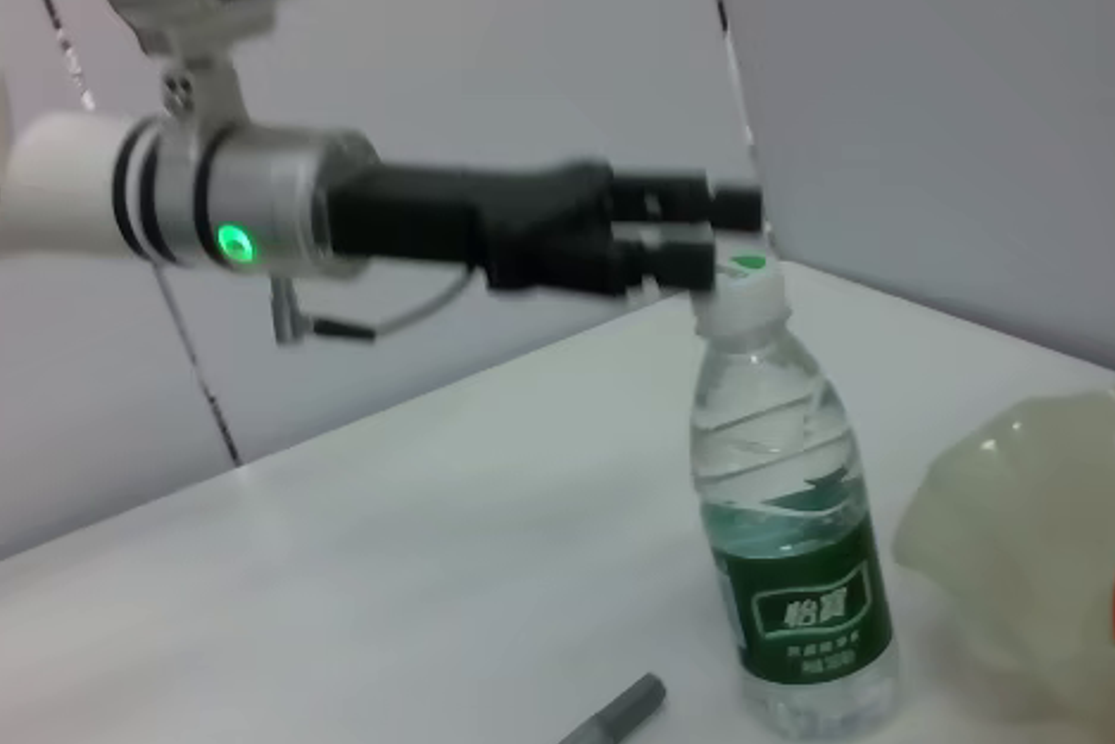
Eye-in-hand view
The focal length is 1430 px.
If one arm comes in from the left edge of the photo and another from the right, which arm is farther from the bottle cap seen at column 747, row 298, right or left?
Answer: left
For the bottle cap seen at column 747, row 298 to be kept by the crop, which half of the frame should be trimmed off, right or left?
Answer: left
